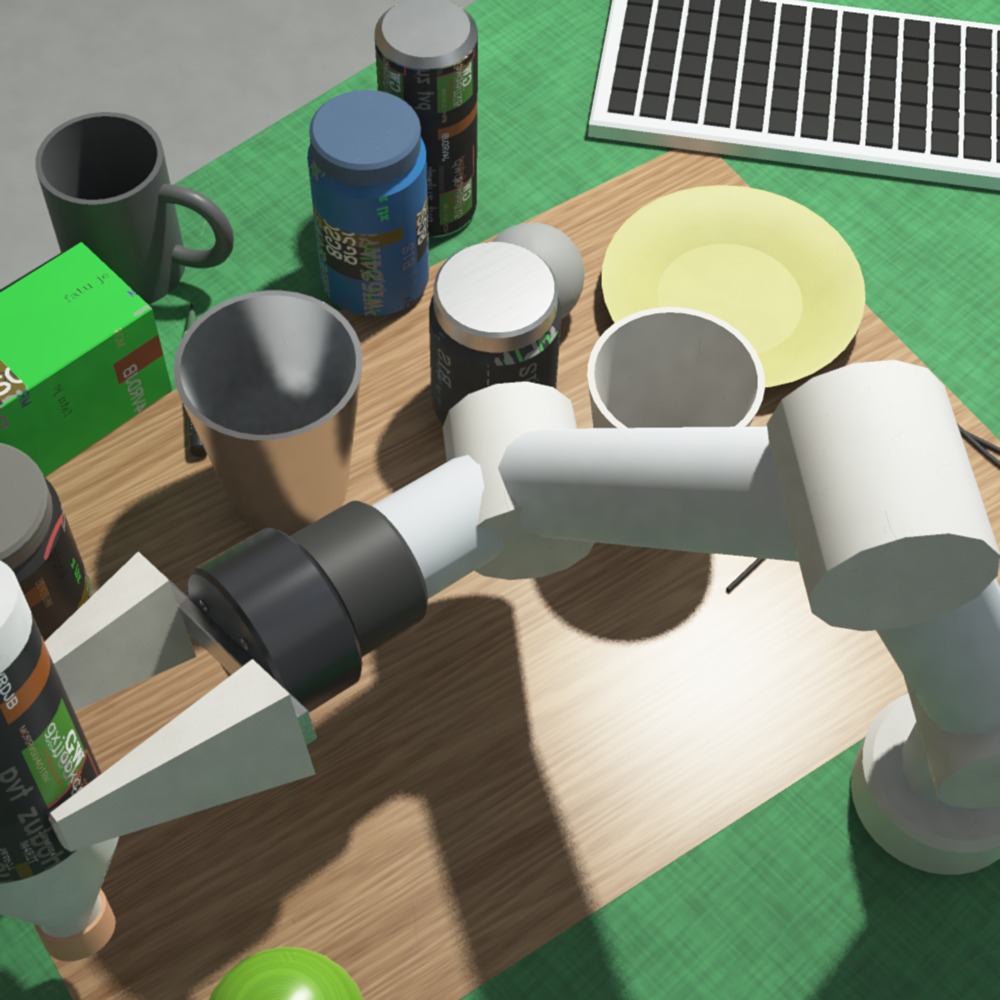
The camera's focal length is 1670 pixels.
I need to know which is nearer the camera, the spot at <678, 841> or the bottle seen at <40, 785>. bottle seen at <40, 785>
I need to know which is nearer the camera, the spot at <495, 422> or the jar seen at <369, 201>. spot at <495, 422>
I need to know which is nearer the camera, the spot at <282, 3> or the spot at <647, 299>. spot at <647, 299>
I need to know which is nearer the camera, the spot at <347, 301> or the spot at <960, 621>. spot at <960, 621>
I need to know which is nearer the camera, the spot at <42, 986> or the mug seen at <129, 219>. spot at <42, 986>
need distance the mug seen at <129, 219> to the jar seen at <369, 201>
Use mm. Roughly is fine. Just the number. 130
